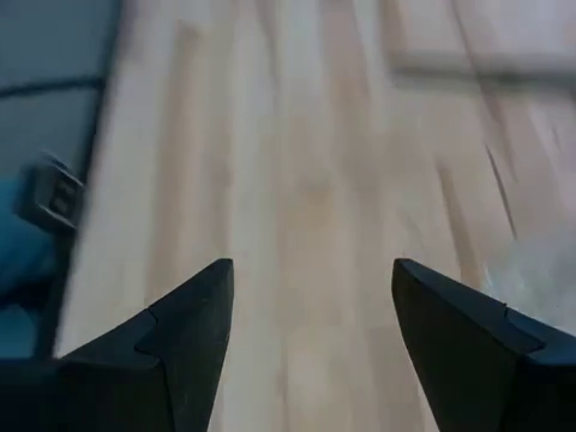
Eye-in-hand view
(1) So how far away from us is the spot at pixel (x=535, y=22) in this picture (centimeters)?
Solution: 38.0cm
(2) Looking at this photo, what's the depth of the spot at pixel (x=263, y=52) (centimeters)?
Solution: 42.2cm
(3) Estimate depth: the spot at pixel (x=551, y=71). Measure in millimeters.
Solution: 353mm
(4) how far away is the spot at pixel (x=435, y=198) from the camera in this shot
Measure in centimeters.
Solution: 31.8cm
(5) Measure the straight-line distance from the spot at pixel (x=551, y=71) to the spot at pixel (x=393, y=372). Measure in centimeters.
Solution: 30.6cm
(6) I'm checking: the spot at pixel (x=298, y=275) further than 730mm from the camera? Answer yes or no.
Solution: No
